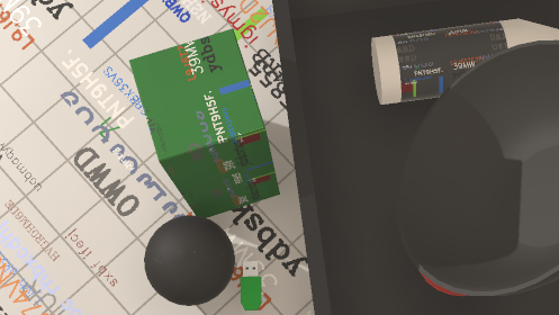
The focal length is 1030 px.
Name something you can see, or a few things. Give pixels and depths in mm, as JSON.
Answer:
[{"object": "bottle", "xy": [451, 54], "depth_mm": 772}, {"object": "box", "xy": [207, 124], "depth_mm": 618}, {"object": "plug", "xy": [251, 286], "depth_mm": 785}, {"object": "ball", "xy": [189, 260], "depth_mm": 733}]

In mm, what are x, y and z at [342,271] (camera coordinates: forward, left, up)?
(790, -48, -88)

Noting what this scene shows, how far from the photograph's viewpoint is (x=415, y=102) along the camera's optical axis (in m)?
0.819

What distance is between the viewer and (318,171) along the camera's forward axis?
2.655 ft

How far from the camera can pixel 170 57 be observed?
62.9 cm

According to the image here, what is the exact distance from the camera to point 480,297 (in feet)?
2.560

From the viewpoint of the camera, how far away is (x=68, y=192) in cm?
81.7

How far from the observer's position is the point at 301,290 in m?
0.791

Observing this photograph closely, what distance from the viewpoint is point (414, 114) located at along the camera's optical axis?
0.817 meters

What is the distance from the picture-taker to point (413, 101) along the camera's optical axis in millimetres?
819
